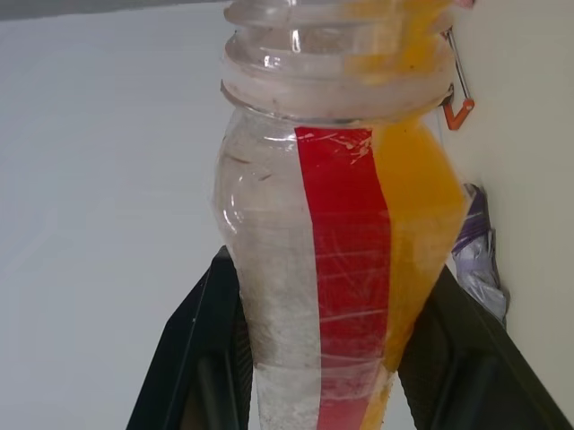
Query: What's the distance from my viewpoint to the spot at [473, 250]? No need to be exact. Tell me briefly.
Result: I'd say 17 in.
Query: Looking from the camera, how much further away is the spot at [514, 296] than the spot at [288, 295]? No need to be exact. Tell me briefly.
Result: 13 in.
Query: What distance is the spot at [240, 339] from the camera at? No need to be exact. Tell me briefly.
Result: Maybe 3 in.
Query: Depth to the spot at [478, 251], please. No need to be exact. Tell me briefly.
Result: It's roughly 17 in from the lens.
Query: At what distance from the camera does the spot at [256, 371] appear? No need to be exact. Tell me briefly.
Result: I'd estimate 3 in.
